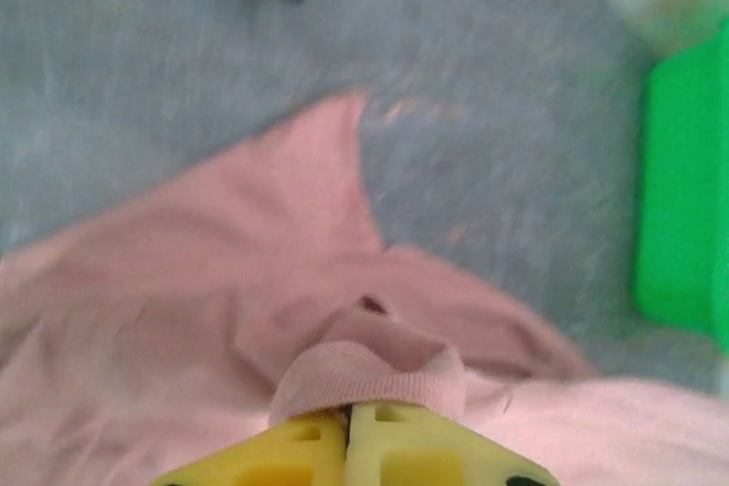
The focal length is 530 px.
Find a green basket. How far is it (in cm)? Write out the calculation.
Pixel: (708, 238)
Opposite edges: (707, 42), (707, 331)
Apparent span = 331 - 42 = 289 px
Physical span ~ 30.4 cm
Depth = focal length * physical span / apparent span = 530 * 30.4 / 289 = 55.8 cm
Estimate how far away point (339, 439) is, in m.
0.079
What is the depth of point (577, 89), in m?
0.547
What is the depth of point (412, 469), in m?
0.074
